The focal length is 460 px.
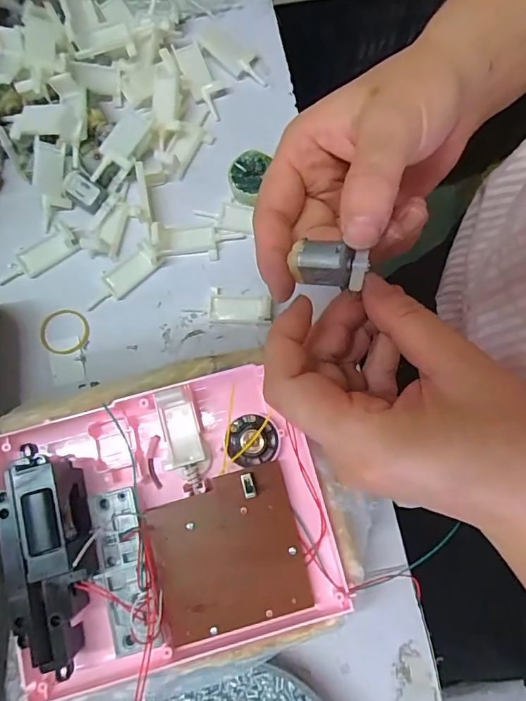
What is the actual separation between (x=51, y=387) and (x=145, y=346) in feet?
0.21

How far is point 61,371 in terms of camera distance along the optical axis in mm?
290

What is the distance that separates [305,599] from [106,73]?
0.36 m

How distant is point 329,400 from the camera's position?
0.17 meters

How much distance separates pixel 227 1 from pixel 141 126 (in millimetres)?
136

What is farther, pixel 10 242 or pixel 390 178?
pixel 10 242

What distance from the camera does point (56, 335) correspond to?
295mm

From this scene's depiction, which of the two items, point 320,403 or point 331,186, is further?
point 331,186

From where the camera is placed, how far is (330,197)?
22.8cm

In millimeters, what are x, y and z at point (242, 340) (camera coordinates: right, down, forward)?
(-14, -7, 298)

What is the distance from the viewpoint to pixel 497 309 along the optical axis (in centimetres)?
25.1

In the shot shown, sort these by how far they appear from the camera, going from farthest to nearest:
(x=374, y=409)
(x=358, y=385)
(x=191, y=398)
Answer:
(x=191, y=398) → (x=358, y=385) → (x=374, y=409)

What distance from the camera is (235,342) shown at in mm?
297

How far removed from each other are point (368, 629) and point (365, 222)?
226 mm

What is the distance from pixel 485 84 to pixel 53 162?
263mm

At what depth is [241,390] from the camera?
0.853 feet

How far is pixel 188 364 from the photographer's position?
25.1 cm

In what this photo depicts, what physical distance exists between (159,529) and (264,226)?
6.36 inches

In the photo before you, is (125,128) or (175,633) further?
(125,128)

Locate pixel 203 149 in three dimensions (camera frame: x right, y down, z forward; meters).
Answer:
(-0.043, -0.144, 0.328)

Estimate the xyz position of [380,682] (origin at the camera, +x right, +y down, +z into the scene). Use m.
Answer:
(0.066, 0.186, 0.256)

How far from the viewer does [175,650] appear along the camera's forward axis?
22.4 centimetres

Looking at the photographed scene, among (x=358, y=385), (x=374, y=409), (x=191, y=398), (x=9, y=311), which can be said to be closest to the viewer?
(x=374, y=409)
